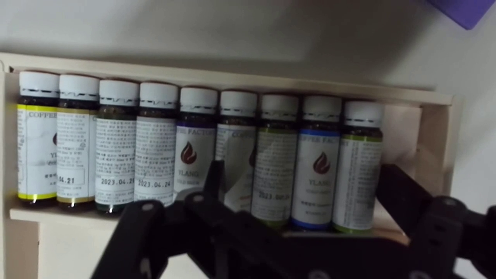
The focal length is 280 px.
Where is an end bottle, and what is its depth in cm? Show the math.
Location: (358, 178)
Edge pixels: (338, 165), (379, 169)
Size in the image = √((379 - 338)² + (169 - 165)²) = 41 px
Real size ≈ 2.2 cm
Distance from the camera = focal length · real size / size in the image = 280 · 2.2 / 41 = 15.0 cm
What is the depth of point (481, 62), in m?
0.171
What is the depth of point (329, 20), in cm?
17.4
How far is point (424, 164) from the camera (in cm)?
16.2
